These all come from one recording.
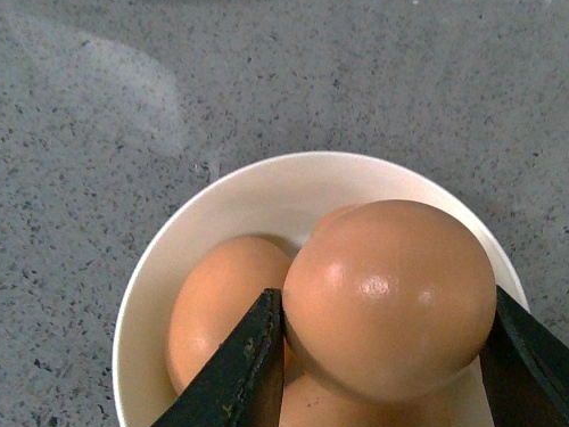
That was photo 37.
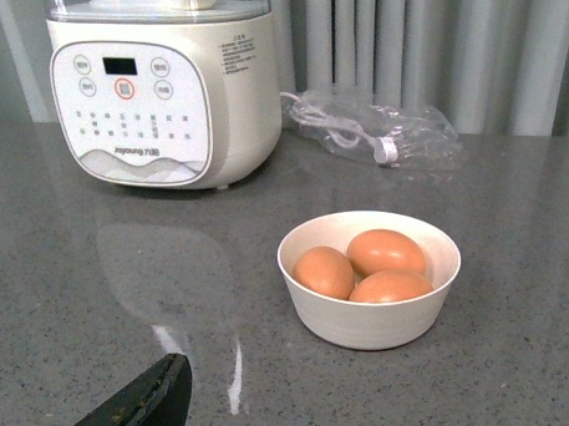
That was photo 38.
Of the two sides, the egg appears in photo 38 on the right.
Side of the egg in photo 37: right.
